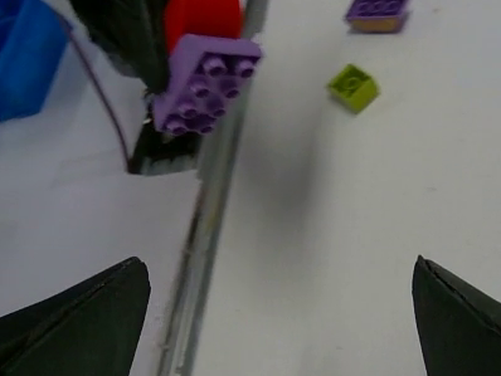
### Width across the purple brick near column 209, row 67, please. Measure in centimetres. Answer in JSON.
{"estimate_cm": 3.2}

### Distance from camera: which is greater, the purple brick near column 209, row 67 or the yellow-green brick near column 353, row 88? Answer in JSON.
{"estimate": "yellow-green brick"}

